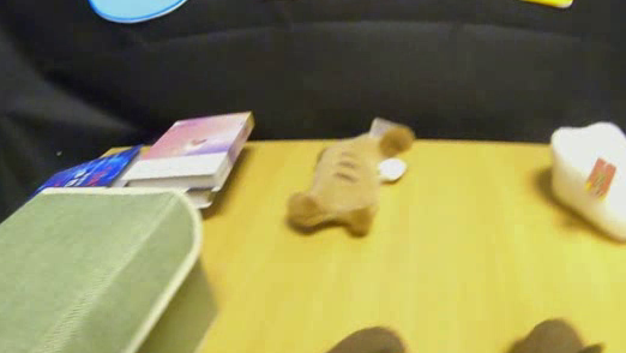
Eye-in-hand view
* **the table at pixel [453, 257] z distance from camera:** 45.8 centimeters
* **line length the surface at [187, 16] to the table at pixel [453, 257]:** 71.7 centimeters
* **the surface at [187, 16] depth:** 74.6 centimeters
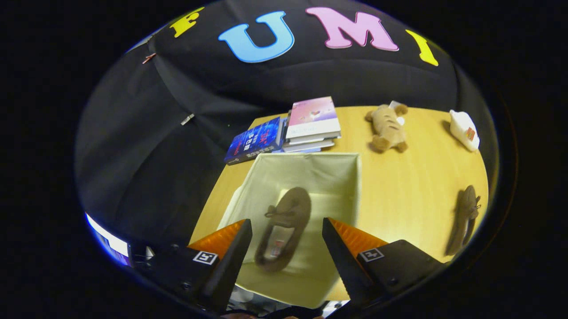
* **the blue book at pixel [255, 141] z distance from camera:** 51.7 centimeters
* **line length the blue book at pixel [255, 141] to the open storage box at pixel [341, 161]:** 36.4 centimeters
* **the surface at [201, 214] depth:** 49.1 centimeters
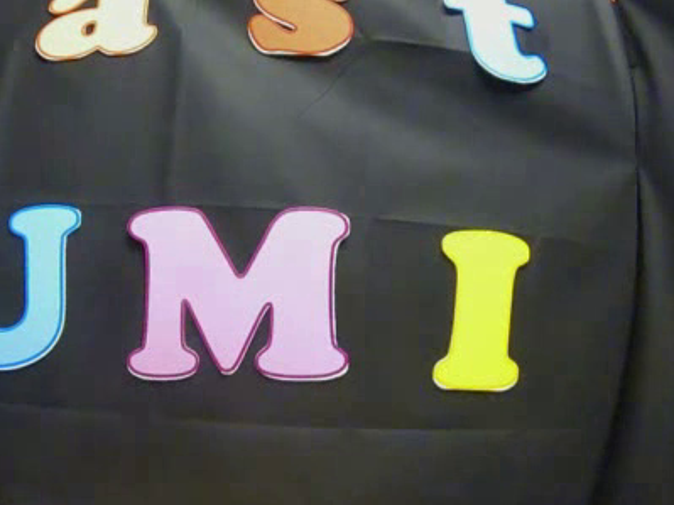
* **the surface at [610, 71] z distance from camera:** 106.4 centimeters
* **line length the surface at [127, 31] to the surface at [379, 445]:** 97.5 centimeters
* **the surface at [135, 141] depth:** 89.0 centimeters
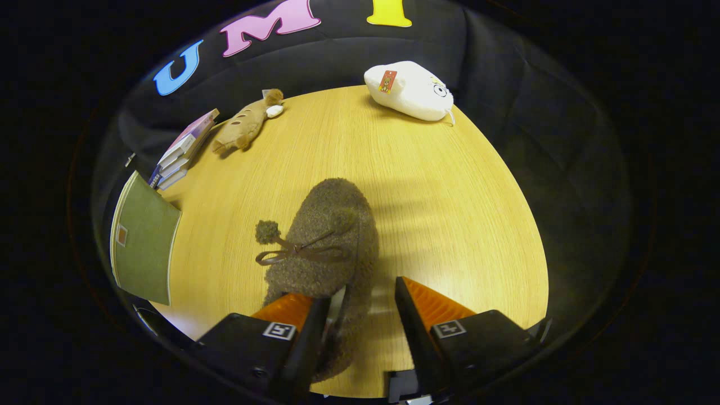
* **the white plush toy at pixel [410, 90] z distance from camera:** 24.7 centimeters
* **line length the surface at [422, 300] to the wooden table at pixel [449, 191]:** 17.7 centimeters
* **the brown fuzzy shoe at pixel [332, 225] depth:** 14.1 centimeters
